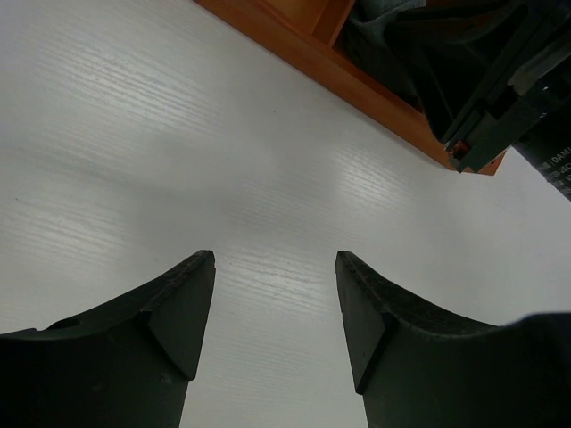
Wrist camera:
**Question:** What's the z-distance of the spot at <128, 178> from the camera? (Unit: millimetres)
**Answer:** approx. 236 millimetres

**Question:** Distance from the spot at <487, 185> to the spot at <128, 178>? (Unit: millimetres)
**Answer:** approx. 324 millimetres

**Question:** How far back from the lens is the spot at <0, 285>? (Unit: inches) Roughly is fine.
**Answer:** approx. 9 inches

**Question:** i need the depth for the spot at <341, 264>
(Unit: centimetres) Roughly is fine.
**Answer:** approx. 14 centimetres

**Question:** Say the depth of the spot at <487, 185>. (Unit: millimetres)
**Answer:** approx. 342 millimetres

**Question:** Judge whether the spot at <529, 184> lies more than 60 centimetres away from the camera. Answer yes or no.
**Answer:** no

